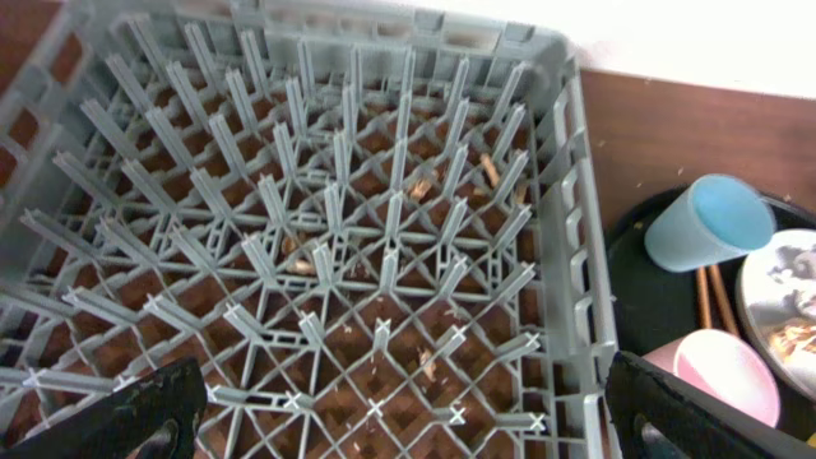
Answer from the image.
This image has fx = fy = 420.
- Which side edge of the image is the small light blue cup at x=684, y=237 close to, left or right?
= right
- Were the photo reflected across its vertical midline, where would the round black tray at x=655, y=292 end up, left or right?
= left
